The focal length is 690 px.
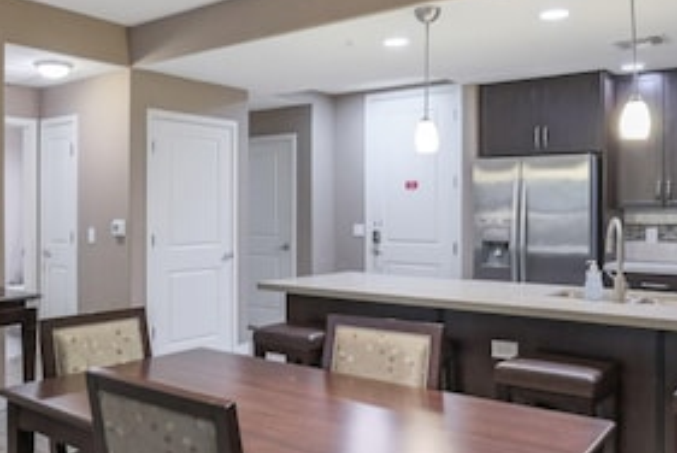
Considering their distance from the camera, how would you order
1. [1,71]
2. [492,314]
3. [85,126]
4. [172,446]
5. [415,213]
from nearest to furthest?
1. [172,446]
2. [492,314]
3. [1,71]
4. [85,126]
5. [415,213]

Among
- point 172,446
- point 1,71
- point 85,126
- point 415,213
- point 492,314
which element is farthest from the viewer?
point 415,213

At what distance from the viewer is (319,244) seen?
6.92 m

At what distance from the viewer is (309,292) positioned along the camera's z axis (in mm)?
3871

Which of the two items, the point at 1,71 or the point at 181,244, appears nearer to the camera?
the point at 1,71

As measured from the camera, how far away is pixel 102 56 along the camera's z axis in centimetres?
488

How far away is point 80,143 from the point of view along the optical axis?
17.7 feet

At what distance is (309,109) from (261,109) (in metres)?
0.65

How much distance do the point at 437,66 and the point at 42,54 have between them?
294 centimetres

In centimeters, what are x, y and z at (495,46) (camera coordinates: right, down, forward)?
(101, -120, 477)

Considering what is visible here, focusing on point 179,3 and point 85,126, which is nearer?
point 179,3

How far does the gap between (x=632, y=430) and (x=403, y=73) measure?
340 cm

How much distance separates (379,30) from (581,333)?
2.10m

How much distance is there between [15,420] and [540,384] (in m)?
2.06

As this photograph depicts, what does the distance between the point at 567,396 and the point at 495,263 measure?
3139mm

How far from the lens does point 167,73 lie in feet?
17.5

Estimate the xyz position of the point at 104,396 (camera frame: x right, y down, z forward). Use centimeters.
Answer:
(-55, 40, 156)

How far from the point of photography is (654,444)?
3.14 metres

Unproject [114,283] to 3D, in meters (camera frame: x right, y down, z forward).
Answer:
(-1.75, 0.44, 5.15)

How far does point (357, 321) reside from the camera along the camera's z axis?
8.90 feet

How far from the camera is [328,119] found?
23.0 feet

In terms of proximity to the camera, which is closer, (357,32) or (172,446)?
(172,446)

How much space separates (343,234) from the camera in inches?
274
